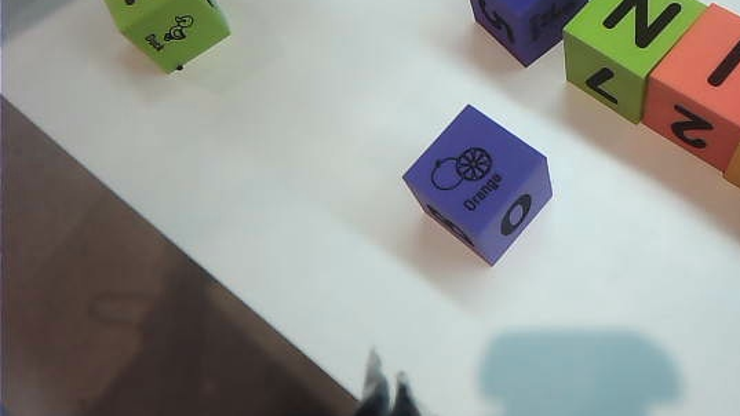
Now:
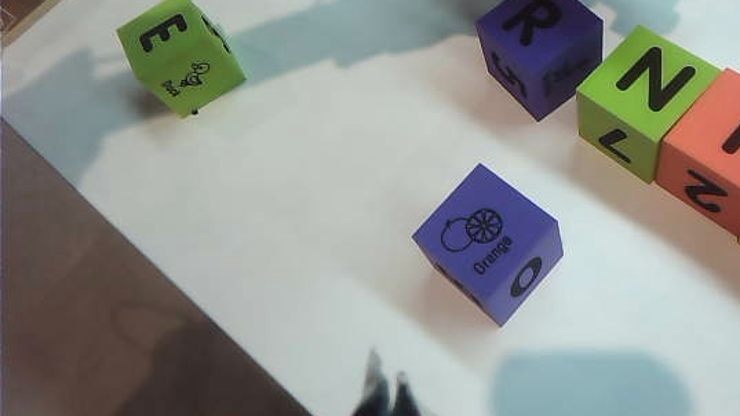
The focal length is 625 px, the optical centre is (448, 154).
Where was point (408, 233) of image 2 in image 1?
[398, 174]
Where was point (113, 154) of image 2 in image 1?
[98, 112]
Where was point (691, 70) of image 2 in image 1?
[677, 7]
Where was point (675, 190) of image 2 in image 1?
[662, 129]
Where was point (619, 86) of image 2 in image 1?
[606, 24]
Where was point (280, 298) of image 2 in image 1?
[272, 246]
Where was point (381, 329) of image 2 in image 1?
[373, 273]
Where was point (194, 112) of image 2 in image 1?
[180, 67]
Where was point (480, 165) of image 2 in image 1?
[468, 106]
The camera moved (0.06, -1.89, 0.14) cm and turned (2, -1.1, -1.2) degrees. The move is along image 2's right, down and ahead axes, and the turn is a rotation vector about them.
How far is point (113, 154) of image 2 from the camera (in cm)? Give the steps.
In image 1: (98, 112)
Lens distortion: small
With the camera's turn undone = (98, 112) rotated by (-2, 1.1, 1.2) degrees = (115, 127)
Disparity in y = 127 − 154 = -27 px
Pixels from centre = 127 − 154 = -27 px
Depth = (focal length × move down − pixels from centre × move ahead) / disparity = (625 × (-1.89) − (-27) × 0.14) / (-27) = (-1181.25 − (-3.78)) / (-27) = -1177.47 / (-27) = 43.6 cm
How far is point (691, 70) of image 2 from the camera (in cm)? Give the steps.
In image 1: (677, 7)
Lens distortion: small
With the camera's turn undone = (677, 7) rotated by (-2, 1.1, 1.2) degrees = (692, 34)
Disparity in y = 34 − 70 = -36 px
Pixels from centre = 34 − 154 = -120 px
Depth = (focal length × move down − pixels from centre × move ahead) / disparity = (625 × (-1.89) − (-120) × 0.14) / (-36) = (-1181.25 − (-16.8)) / (-36) = -1164.45 / (-36) = 32.3 cm
